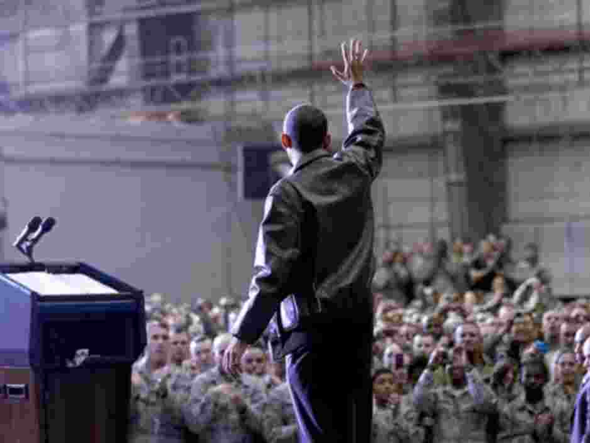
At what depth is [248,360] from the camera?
38.5 feet

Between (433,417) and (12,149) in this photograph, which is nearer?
(433,417)

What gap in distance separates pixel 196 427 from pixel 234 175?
48.3 feet

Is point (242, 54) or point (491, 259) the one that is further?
point (242, 54)

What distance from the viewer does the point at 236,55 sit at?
1125 inches

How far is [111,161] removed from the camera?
24.6 m

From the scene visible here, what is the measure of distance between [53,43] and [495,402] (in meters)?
19.5

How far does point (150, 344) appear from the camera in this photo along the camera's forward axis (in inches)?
460

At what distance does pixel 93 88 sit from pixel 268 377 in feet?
55.7

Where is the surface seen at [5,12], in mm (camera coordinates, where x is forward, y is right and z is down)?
(28945, -4775, -3445)

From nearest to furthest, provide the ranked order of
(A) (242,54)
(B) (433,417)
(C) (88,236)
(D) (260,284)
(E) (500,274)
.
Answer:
1. (D) (260,284)
2. (B) (433,417)
3. (E) (500,274)
4. (C) (88,236)
5. (A) (242,54)

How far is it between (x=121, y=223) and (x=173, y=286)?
1.24m

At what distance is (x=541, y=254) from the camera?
26.4 metres

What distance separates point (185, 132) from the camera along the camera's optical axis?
82.5 feet

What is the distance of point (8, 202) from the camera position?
76.1 ft

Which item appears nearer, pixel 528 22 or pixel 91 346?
pixel 91 346

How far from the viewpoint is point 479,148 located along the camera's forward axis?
1060 inches

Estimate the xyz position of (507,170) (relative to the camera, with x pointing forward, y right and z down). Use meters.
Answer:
(27.10, 3.28, -0.79)

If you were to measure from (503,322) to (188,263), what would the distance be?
11.8m

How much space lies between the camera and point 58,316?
20.3ft

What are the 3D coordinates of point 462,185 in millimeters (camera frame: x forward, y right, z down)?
(26692, 2543, -551)

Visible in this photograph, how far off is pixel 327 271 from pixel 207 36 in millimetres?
23448

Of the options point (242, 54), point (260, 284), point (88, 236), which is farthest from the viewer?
point (242, 54)
